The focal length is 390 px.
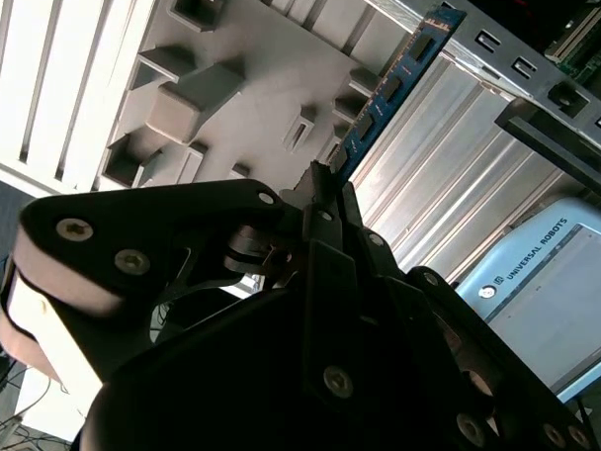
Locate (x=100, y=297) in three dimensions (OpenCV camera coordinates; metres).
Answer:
(-0.036, 0.013, 0.070)

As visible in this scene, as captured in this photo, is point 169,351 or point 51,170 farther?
point 51,170

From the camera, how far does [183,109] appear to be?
0.23 m

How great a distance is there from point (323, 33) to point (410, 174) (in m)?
0.16

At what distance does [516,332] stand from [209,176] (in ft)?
1.26

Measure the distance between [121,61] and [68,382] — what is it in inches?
13.94

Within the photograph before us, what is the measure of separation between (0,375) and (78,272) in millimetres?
2161

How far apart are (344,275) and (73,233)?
6.0 centimetres

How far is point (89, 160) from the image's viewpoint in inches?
16.16

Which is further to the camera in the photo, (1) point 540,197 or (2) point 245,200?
(1) point 540,197

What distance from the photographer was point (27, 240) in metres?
0.07

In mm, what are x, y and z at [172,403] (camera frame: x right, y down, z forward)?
(-19, 27, 58)

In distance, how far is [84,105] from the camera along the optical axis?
0.38 meters

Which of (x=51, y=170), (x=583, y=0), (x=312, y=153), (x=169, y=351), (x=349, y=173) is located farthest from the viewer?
(x=51, y=170)

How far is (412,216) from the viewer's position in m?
0.41

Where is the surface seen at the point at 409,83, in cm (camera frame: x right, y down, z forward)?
(3.9, -5.0, 13.8)

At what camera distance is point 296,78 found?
34.8cm

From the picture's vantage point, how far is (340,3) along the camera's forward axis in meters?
0.32

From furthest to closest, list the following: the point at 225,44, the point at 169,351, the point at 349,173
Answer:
the point at 225,44 > the point at 349,173 > the point at 169,351

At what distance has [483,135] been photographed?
36.5 centimetres

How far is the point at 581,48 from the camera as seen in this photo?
1.019 ft

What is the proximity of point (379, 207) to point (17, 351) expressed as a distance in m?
0.36

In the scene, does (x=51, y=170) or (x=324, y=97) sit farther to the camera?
(x=51, y=170)
